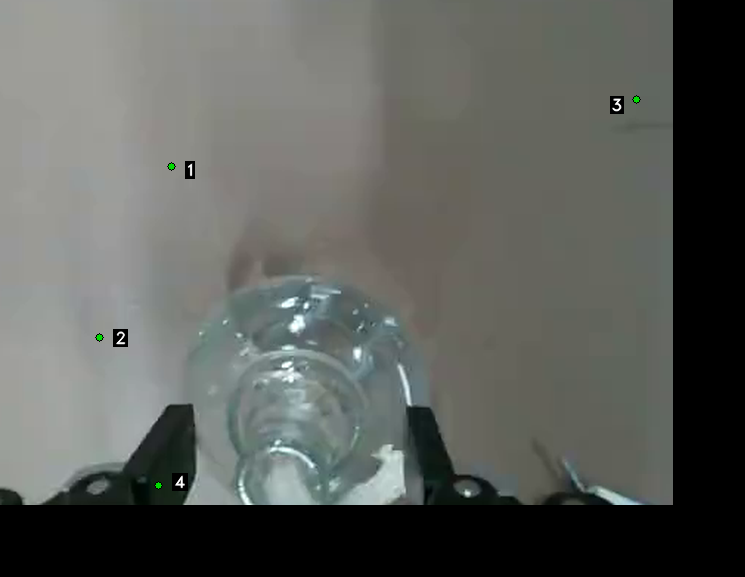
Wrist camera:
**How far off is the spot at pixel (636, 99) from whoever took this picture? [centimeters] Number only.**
20.4

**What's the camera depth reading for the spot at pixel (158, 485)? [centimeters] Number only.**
12.4

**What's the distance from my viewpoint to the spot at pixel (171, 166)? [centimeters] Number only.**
21.5

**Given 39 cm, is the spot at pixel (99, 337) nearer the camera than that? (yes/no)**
Yes.

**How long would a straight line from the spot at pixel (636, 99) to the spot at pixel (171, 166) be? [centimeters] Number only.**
17.2

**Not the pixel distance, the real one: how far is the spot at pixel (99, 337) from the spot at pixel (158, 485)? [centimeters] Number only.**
11.9

